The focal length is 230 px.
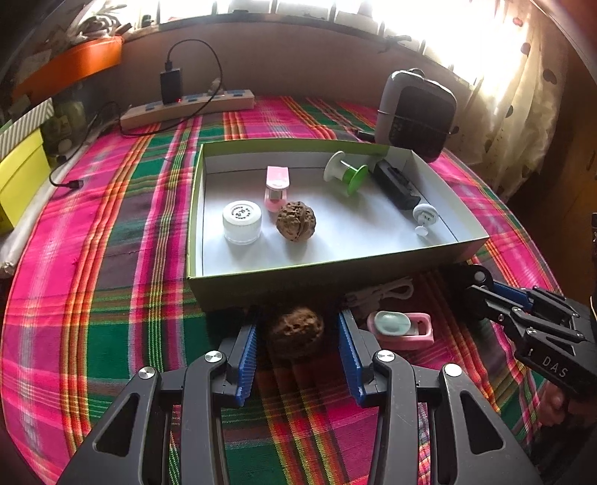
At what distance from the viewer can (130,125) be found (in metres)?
0.279

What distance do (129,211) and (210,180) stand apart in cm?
8.4

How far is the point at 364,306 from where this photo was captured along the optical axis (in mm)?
133

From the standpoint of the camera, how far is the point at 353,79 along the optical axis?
452 millimetres

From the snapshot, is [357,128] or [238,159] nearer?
[238,159]

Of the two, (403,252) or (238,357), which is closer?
(238,357)

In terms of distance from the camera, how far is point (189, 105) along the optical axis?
1.002ft

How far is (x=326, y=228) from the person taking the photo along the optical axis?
179 mm

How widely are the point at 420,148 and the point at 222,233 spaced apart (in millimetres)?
300

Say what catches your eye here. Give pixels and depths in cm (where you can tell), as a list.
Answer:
- coiled white cable [384, 293]
- power strip [187, 110]: 30.9 cm
- shallow green-edged box [336, 278]: 12.6 cm
- pale cap [401, 328]: 11.2 cm

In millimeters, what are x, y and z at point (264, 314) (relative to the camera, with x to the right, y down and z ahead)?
(-18, 32, 117)

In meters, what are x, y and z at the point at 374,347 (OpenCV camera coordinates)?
(0.031, 0.038, 0.084)

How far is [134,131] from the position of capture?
0.279m

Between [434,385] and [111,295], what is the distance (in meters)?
0.186

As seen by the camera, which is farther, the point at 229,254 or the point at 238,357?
the point at 229,254

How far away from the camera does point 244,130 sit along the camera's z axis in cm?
28.1

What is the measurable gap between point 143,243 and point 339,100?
1.870 ft

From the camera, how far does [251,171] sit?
21.2 cm
